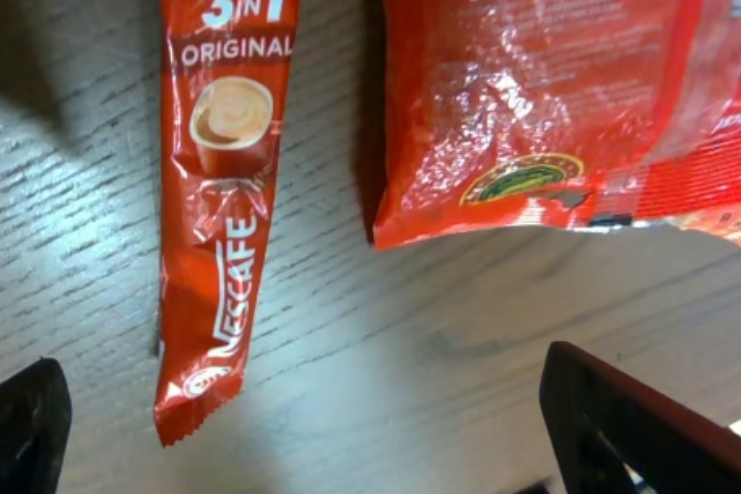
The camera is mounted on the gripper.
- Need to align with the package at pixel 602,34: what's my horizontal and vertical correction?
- 6.0 cm to the right and 5.9 cm up, roughly.
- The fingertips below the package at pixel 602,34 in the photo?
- Yes.
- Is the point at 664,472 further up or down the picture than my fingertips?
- In the picture, the point at 664,472 appears further down.
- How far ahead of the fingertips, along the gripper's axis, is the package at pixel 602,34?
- Close to 3.5 cm.
